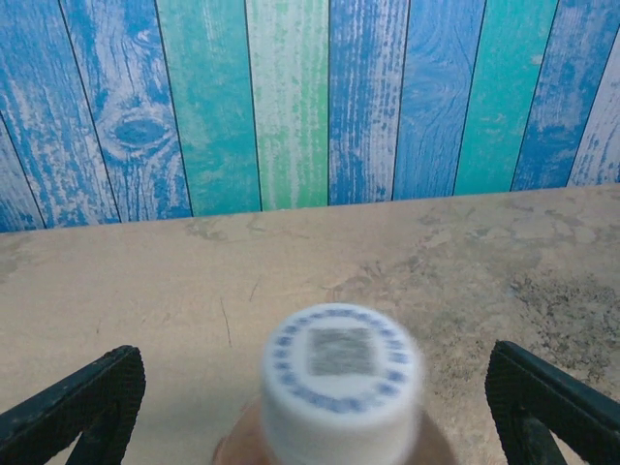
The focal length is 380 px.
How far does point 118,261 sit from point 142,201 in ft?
0.373

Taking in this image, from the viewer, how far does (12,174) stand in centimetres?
45.9

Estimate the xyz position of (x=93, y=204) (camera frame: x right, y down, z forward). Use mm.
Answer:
(-286, -37, 492)

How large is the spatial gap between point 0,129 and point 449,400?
1.785ft

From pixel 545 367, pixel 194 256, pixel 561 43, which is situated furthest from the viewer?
pixel 561 43

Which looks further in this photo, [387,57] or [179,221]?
[179,221]

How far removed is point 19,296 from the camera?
36.4 centimetres

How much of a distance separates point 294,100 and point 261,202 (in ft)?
0.476

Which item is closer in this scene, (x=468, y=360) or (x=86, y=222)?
(x=468, y=360)

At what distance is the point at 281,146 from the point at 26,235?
337 millimetres

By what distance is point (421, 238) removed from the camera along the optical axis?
0.448m

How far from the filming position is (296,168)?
1.680 feet

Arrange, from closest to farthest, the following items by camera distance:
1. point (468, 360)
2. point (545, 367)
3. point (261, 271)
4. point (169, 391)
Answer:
point (545, 367), point (169, 391), point (468, 360), point (261, 271)

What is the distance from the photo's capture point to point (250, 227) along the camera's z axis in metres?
0.477

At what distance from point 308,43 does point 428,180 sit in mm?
252

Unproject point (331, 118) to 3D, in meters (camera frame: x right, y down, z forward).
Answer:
(0.026, -0.147, 0.488)

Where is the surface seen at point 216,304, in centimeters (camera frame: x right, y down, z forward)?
(-8.9, 6.7, 35.3)

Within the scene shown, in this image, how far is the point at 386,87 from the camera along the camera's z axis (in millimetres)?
479

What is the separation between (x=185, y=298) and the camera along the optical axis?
1.182ft

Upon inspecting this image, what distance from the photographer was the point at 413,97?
1.609 feet

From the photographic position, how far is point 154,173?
0.486 metres

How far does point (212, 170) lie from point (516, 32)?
1.391 feet

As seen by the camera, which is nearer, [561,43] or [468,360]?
[468,360]
